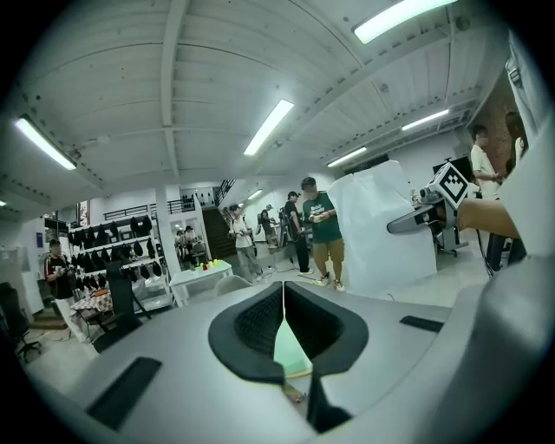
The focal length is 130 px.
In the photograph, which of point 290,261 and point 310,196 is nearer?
point 310,196

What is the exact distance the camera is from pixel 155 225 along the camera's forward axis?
6.941 feet

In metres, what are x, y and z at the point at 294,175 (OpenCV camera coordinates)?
(0.517, -1.407, 4.016)

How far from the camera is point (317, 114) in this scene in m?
1.654

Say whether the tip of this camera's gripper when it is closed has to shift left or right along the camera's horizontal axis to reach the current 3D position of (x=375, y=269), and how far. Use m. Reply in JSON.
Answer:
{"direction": "right", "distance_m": 0.220}

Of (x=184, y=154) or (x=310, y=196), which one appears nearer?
(x=310, y=196)

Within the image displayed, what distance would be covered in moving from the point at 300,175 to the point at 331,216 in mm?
2603

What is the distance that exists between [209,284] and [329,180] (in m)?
4.662

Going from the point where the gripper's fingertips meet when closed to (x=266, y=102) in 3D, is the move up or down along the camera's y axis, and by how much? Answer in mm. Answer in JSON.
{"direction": "up", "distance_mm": 1707}

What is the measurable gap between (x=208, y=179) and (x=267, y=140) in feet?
5.536

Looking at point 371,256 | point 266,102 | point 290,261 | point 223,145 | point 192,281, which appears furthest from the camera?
point 290,261

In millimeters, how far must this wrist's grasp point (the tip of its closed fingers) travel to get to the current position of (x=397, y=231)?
268

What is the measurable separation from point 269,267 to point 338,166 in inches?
174.45

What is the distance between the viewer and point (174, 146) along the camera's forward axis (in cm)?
174.1

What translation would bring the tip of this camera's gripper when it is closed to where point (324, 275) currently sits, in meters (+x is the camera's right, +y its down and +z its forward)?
(0.724, 0.819, 1.793)

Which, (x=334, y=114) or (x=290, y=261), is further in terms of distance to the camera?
(x=290, y=261)

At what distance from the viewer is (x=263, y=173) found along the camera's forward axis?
3.764m

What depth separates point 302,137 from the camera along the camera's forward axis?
100.69 inches

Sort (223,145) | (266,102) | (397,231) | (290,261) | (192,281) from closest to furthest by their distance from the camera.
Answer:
(397,231)
(192,281)
(266,102)
(223,145)
(290,261)

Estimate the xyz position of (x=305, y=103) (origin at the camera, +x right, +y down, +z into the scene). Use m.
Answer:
(0.421, -1.779, 1.591)

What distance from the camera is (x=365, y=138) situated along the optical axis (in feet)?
8.751

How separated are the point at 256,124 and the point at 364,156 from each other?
4032 millimetres

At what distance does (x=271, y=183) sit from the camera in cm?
490.2

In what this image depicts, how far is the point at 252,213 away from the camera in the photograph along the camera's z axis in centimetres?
628.4

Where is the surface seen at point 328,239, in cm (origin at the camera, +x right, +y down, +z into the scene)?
(66.4, 26.4, 166.1)

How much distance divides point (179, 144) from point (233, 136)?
3.146 feet

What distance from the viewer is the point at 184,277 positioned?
138.1cm
